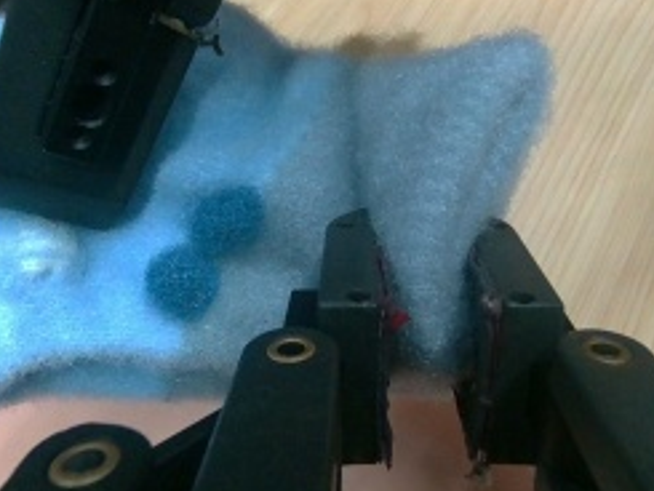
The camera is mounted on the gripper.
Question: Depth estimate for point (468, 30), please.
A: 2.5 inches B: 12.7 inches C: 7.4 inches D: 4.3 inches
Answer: B

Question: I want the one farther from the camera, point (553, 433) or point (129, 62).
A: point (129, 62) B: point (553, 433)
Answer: A

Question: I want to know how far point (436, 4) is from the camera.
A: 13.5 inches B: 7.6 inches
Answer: A

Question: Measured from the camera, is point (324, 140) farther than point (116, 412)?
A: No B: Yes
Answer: A

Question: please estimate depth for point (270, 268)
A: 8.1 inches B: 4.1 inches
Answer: B

